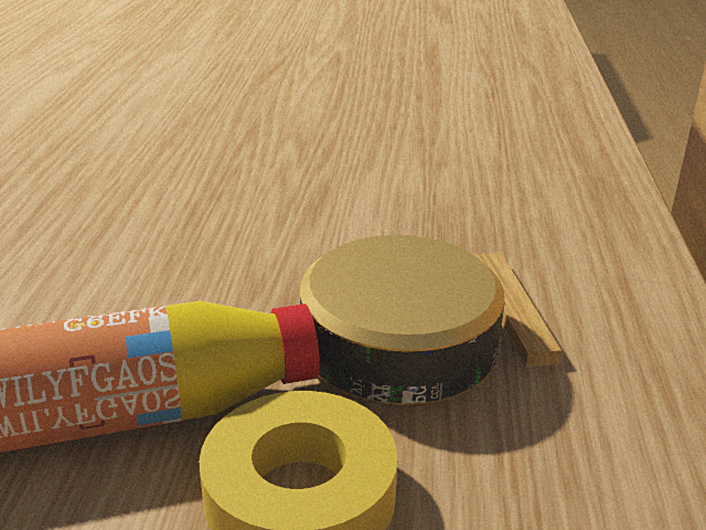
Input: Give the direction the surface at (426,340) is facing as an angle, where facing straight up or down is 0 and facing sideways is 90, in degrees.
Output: roughly 45 deg
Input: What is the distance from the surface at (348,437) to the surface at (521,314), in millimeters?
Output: roughly 122 millimetres
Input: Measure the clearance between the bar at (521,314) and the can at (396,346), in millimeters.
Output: roughly 8 millimetres
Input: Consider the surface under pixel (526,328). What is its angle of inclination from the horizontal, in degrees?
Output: roughly 0 deg
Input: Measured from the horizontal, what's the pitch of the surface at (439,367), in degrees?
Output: roughly 90 deg
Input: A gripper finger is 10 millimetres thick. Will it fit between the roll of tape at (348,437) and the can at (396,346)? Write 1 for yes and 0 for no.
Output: 1
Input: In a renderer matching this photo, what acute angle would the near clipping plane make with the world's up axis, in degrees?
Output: roughly 31 deg
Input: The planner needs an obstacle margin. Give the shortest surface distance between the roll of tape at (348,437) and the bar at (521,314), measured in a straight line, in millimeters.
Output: roughly 84 millimetres
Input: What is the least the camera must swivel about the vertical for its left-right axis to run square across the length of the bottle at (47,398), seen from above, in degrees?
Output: roughly 74 deg
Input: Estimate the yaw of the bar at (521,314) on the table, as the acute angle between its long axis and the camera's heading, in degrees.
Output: roughly 10 deg
